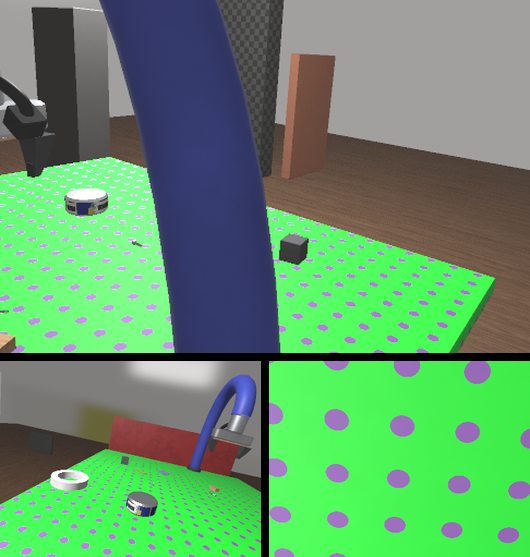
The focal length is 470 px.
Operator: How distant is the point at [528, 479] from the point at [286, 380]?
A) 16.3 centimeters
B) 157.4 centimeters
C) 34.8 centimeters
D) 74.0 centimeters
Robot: A
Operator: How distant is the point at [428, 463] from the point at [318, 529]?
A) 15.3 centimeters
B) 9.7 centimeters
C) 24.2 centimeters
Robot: B
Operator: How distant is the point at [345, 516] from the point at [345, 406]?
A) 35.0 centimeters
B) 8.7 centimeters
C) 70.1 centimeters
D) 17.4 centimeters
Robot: B
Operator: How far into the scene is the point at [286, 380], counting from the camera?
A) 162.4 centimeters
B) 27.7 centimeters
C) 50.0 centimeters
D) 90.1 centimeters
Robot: B
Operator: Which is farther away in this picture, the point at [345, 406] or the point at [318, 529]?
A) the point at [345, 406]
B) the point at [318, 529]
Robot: B
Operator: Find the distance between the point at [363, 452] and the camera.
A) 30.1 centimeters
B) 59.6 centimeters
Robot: A
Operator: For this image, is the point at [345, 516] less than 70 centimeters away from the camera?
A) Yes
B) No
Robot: A
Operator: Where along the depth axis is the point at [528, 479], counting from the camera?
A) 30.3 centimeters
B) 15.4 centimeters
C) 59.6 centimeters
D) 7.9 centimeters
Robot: A
